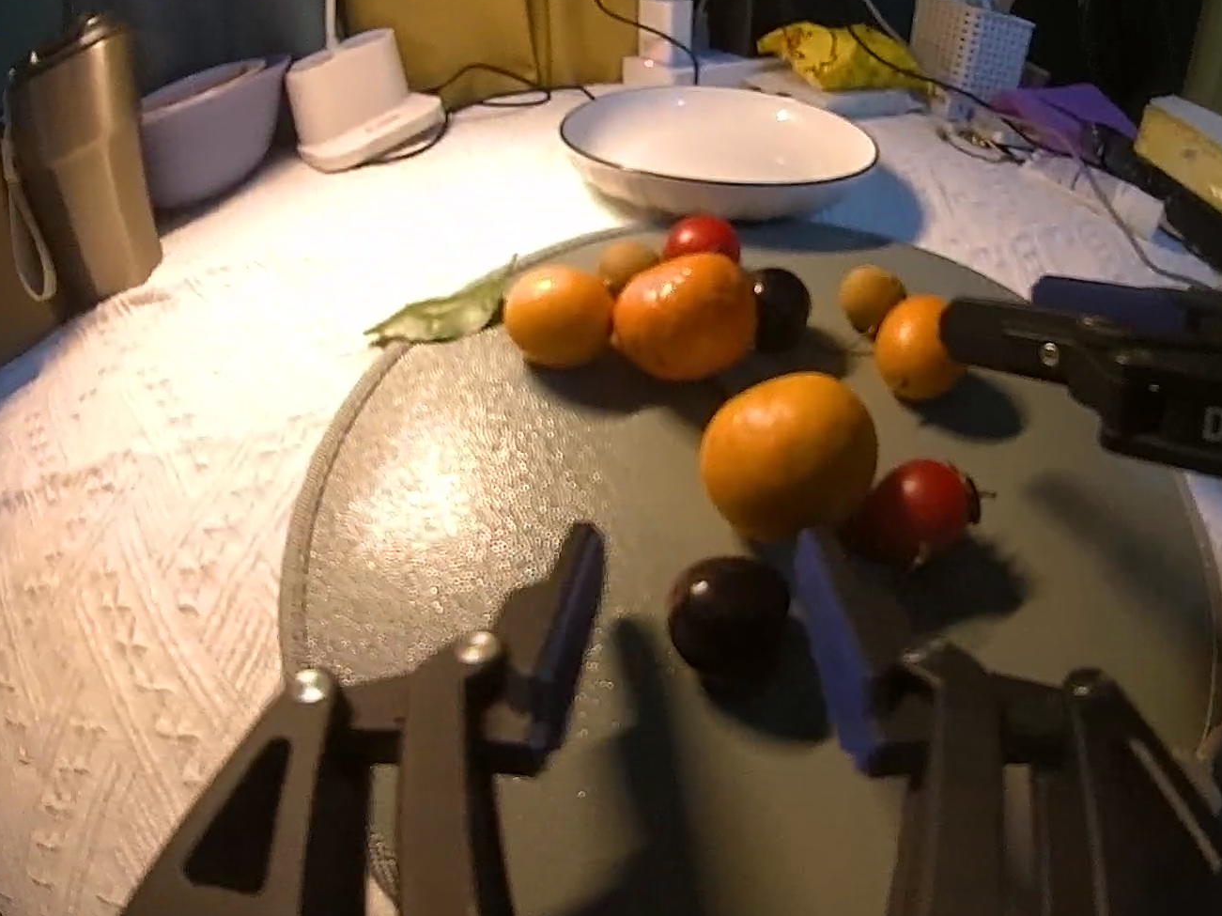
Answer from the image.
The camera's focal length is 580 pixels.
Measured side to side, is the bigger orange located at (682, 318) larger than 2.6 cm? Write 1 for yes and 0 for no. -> 1
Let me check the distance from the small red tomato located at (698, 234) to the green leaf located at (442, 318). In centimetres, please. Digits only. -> 10.0
